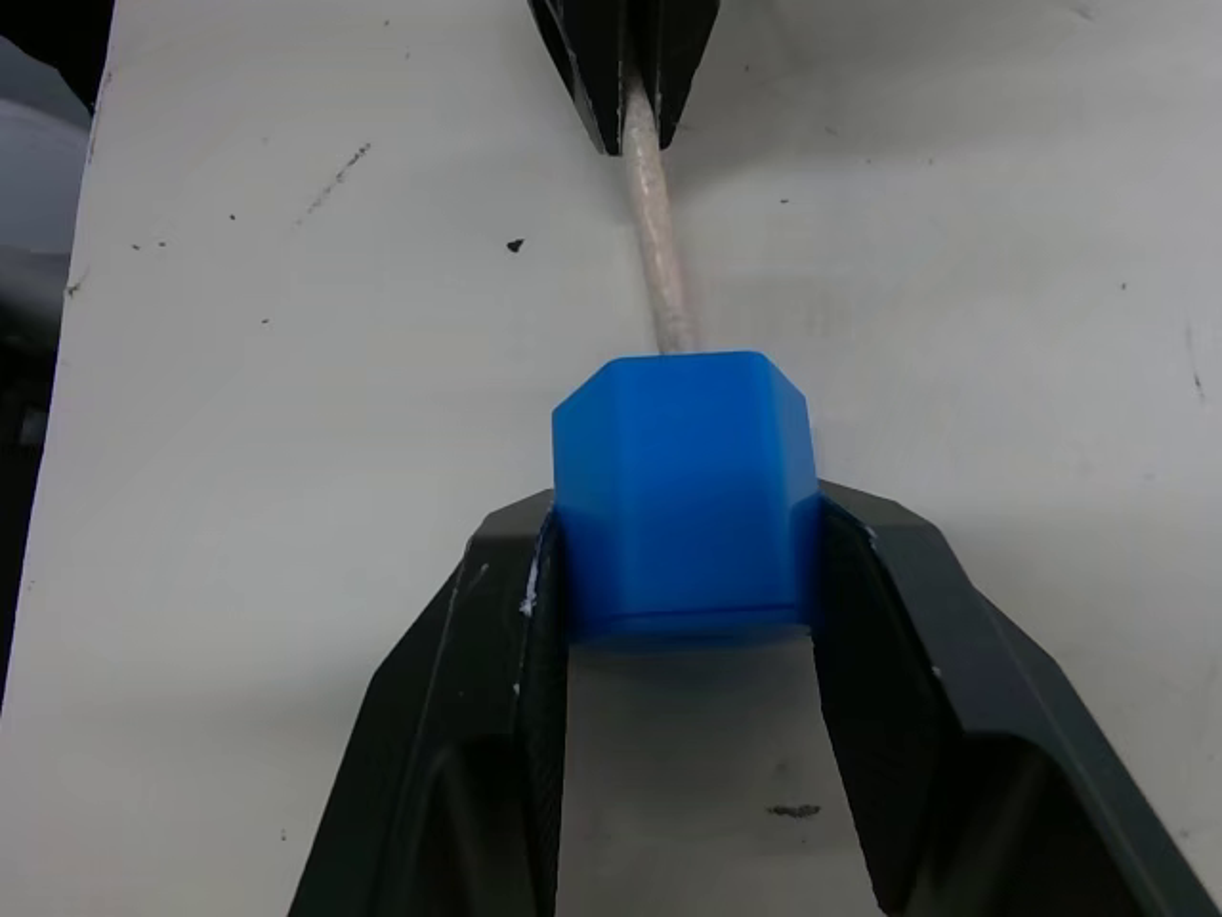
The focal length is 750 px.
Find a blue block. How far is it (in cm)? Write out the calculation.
Pixel: (682, 495)
Opposite edges: (678, 356), (694, 636)
Size in the image = √((694 − 678)² + (636 − 356)²) = 280 px
Real size ≈ 3.0 cm
Depth = focal length × real size / size in the image = 750 × 3.0 / 280 = 8.0 cm
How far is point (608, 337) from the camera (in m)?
0.110
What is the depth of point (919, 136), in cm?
11.7
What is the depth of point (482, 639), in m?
0.066
